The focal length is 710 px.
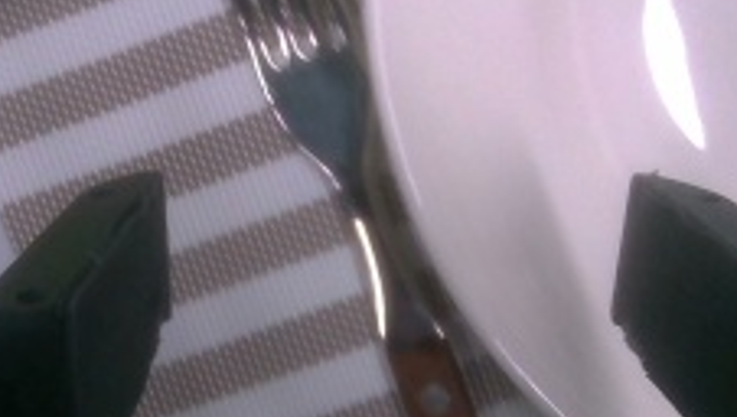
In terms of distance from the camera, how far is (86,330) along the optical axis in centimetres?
6.6

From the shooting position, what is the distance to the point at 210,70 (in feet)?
0.49

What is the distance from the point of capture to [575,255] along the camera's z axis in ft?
0.43

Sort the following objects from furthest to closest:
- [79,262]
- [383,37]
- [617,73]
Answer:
[617,73] > [383,37] > [79,262]

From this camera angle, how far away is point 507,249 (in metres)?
0.13

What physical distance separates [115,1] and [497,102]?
0.275ft

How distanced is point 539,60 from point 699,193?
50mm

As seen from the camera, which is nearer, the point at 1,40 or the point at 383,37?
the point at 383,37

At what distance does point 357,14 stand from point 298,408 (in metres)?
0.09

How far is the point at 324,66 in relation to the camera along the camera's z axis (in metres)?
0.15

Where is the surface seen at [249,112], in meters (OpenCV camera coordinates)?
(-0.026, -0.021, 0.152)

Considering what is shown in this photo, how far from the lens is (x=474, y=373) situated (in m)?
0.16

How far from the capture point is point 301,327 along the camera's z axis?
0.16 metres

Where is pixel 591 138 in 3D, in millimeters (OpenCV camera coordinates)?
(43, -14, 139)

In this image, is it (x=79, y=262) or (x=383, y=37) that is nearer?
(x=79, y=262)

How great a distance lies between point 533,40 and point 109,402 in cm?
9.7

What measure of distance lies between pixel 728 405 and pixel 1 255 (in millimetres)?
141

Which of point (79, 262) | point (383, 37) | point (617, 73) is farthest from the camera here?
point (617, 73)

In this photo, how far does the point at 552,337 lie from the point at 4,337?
9.1cm

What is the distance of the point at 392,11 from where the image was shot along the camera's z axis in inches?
4.56

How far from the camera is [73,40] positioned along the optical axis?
14.8 centimetres

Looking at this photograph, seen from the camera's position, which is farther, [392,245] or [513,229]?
[392,245]

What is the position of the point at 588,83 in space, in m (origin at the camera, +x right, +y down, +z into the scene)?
(0.043, -0.025, 0.139)
